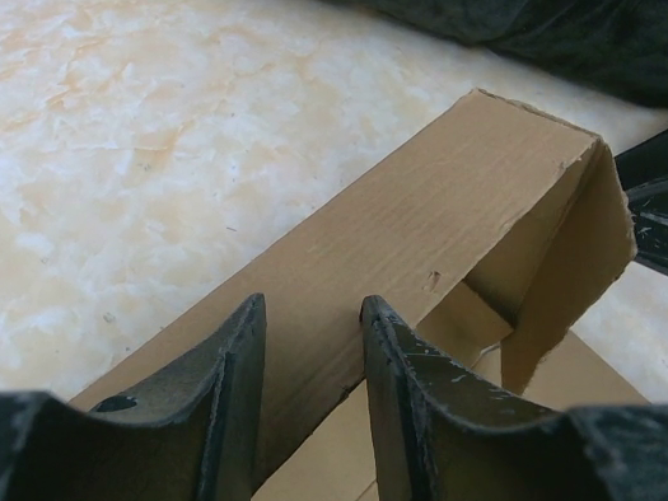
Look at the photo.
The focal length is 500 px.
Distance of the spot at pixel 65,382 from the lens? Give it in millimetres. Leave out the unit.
299

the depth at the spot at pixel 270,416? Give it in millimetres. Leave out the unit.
140

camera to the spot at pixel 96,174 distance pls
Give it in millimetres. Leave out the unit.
365

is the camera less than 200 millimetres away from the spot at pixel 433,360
Yes

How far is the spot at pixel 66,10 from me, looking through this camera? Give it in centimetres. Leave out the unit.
43

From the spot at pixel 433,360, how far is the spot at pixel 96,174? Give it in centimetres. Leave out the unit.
34

